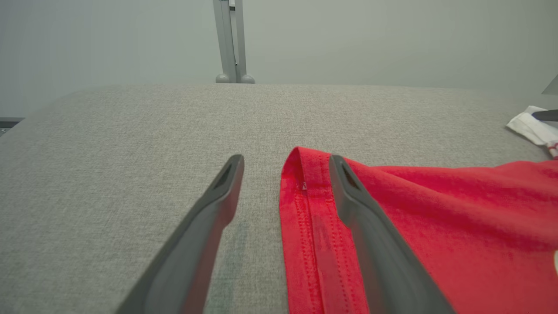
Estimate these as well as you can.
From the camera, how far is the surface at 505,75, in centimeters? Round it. It's about 57 centimeters away.
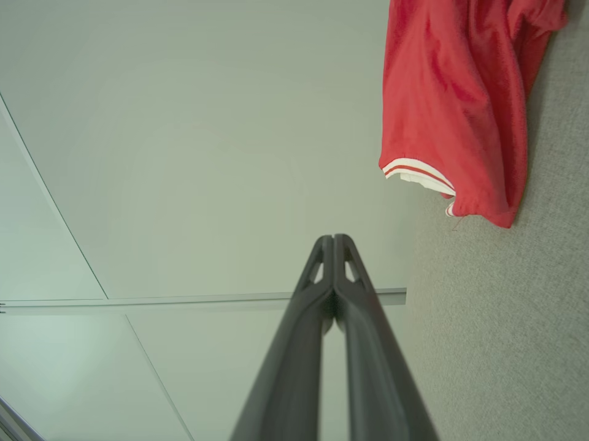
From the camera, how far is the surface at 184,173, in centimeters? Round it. It's about 72 centimeters away.
